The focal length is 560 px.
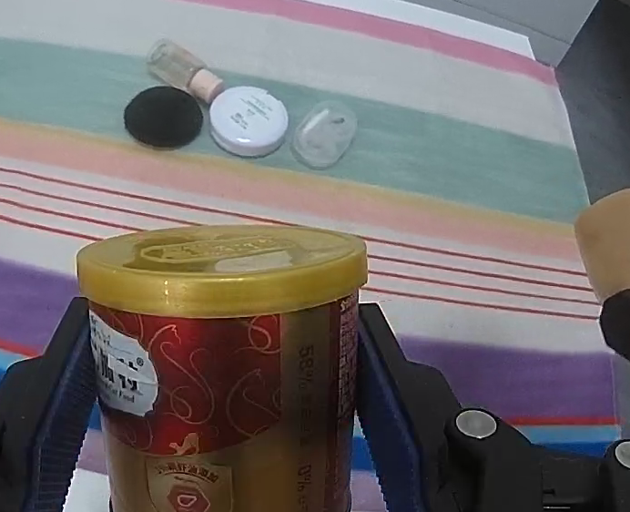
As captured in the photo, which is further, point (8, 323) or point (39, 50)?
point (39, 50)

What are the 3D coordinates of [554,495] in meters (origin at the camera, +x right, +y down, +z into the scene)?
(0.038, 0.038, 0.076)

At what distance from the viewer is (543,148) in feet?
1.535

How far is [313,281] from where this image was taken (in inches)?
3.56

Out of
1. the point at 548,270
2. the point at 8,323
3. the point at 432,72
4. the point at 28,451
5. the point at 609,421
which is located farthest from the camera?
the point at 432,72

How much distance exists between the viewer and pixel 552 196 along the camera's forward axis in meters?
0.443

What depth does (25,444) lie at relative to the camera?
7.1 centimetres

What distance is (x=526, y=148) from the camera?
1.515 ft

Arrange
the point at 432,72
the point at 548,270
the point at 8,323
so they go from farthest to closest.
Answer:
the point at 432,72 → the point at 548,270 → the point at 8,323

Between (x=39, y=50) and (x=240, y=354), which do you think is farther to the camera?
(x=39, y=50)

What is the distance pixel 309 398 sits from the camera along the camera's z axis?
94mm

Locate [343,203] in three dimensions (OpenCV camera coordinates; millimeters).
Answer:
(20, -36, 388)

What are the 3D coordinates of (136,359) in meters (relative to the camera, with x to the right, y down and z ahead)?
(-0.029, 0.018, 0.088)

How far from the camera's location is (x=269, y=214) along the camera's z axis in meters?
0.370

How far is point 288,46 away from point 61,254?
257mm

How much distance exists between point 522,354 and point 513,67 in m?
0.294

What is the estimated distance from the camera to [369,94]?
17.46 inches

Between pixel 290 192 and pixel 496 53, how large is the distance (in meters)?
0.287

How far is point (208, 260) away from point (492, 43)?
519 mm

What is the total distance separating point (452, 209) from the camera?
41.0 centimetres

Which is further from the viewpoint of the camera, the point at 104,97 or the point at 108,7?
the point at 108,7

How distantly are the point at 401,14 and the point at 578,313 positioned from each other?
0.322 m

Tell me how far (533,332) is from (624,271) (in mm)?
225
